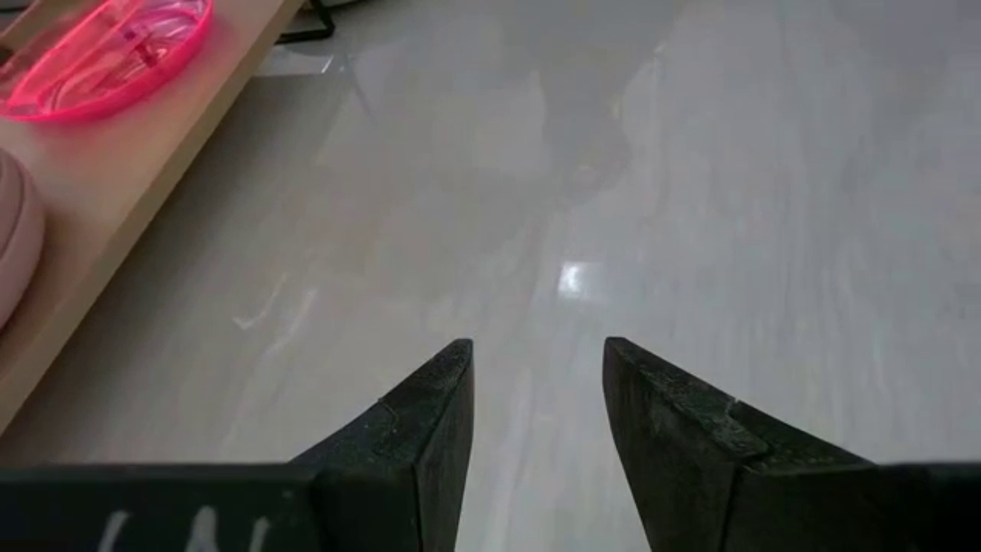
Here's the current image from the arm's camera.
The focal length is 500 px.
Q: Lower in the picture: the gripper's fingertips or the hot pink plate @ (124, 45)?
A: The gripper's fingertips
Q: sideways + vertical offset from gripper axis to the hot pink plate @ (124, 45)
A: 26.8 cm to the left, 9.3 cm up
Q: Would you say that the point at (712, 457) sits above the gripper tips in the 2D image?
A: No
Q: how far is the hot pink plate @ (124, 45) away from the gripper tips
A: About 39.8 cm
